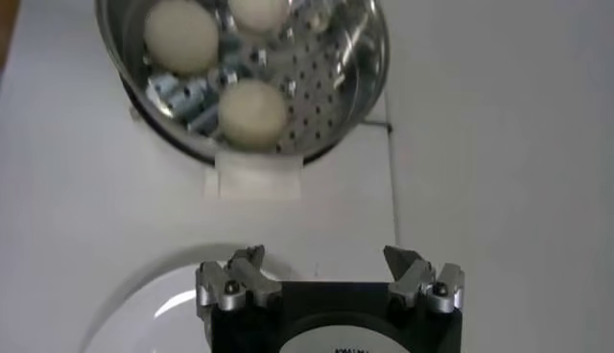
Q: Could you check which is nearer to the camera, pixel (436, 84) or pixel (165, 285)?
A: pixel (165, 285)
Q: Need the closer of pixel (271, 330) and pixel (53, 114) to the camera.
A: pixel (271, 330)
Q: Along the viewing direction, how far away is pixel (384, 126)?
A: 59.1 cm
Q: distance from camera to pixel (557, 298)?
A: 62.4 cm
